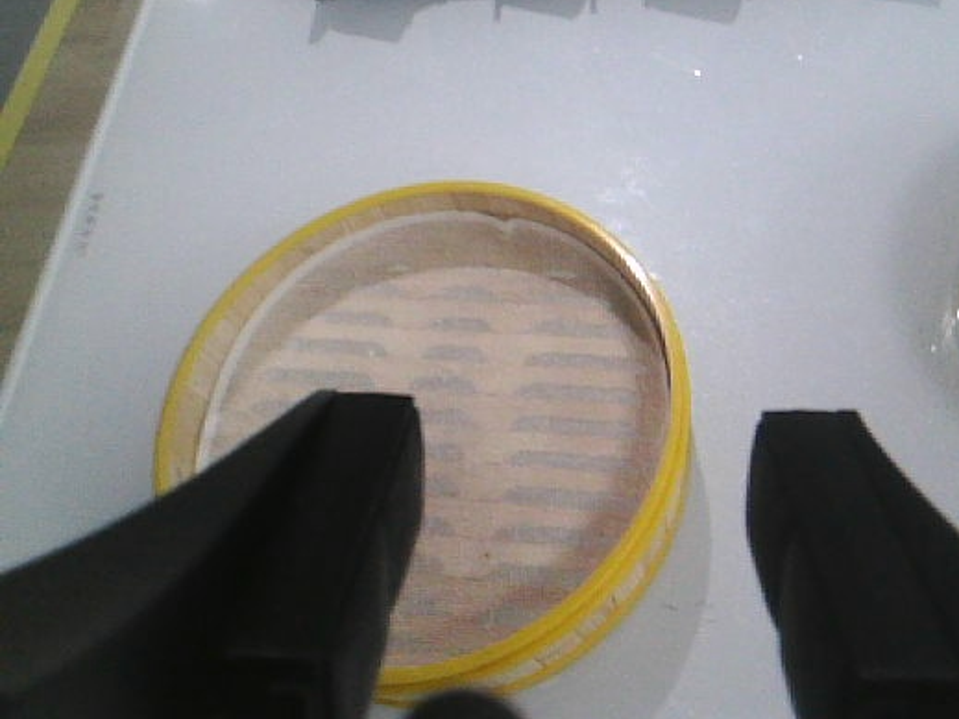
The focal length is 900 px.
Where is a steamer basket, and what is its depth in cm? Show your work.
Pixel: (483, 300)
Edges: (268, 253), (637, 600)
Size in pixels = sqrt((637 - 268)^2 + (600 - 253)^2) = 507 px
Real size: about 22.5 cm
Depth = focal length * real size / size in pixels = 900 * 22.5 / 507 = 39.9 cm
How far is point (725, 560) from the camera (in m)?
0.389
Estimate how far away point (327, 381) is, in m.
0.424
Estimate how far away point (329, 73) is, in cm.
56.4
